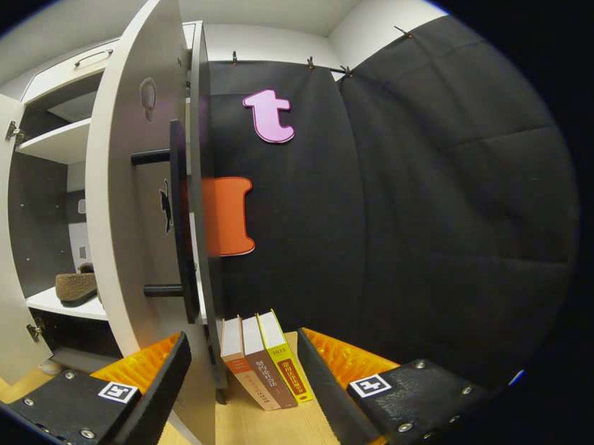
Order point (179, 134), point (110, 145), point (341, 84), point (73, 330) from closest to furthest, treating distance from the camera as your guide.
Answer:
point (110, 145)
point (179, 134)
point (73, 330)
point (341, 84)

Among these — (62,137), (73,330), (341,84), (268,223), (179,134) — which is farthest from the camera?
(341,84)

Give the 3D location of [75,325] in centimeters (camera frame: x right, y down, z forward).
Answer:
(-69.7, 40.5, 39.9)

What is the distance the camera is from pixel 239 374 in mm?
358

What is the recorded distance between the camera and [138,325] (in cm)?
10.4

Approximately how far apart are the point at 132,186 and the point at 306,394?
584mm

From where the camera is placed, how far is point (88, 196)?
0.274ft

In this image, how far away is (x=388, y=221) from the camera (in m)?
0.915

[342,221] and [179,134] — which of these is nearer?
[179,134]

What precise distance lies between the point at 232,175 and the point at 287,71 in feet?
2.468

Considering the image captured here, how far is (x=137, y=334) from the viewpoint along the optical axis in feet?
0.325

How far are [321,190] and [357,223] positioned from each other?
0.229m

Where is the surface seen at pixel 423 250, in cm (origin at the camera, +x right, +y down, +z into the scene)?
(49.6, 11.5, 77.1)

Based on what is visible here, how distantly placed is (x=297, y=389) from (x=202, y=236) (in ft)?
1.469

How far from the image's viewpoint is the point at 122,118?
9.9 cm

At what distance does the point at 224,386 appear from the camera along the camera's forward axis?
37.4 cm

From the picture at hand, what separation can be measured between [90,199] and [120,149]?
0.042 meters

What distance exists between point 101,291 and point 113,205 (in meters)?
0.058

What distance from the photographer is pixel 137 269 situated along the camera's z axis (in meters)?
0.121

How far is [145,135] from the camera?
0.147 metres

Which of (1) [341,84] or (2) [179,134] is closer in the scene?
(2) [179,134]

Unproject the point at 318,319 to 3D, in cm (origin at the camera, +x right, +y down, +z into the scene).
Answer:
(11.8, 48.2, 93.3)

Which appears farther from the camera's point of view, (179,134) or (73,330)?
(73,330)
